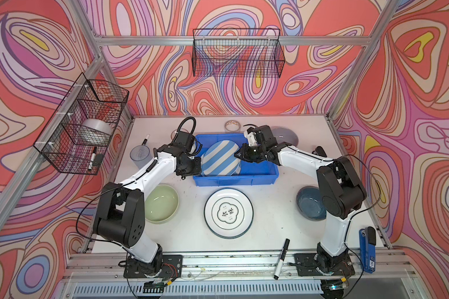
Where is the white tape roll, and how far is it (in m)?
(97, 131), 0.704 m
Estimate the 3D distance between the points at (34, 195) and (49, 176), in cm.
7.3
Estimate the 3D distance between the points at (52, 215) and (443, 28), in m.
1.364
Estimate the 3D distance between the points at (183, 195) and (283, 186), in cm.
44.6
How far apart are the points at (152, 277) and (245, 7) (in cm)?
107.1
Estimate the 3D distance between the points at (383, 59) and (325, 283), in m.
0.898
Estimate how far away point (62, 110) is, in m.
0.722
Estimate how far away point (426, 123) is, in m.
0.692
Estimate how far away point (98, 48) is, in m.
0.920
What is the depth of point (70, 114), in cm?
72.1
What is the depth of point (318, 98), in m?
1.214
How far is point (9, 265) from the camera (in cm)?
54.7
